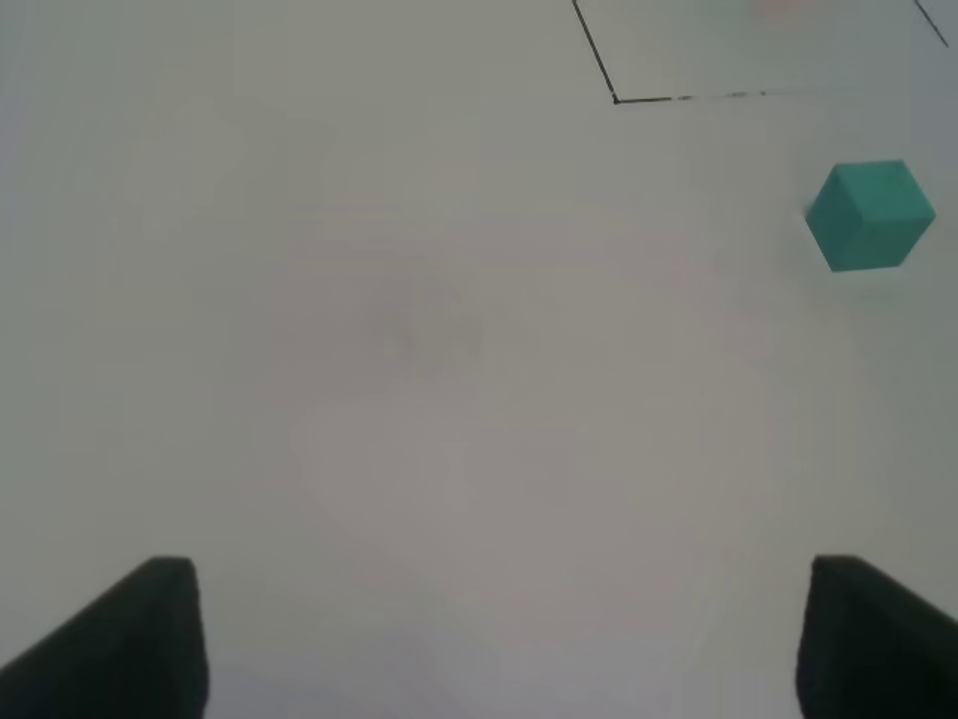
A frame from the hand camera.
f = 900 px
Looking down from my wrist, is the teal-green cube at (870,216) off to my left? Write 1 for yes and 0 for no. 0
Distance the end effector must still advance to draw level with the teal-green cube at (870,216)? 34.2 centimeters
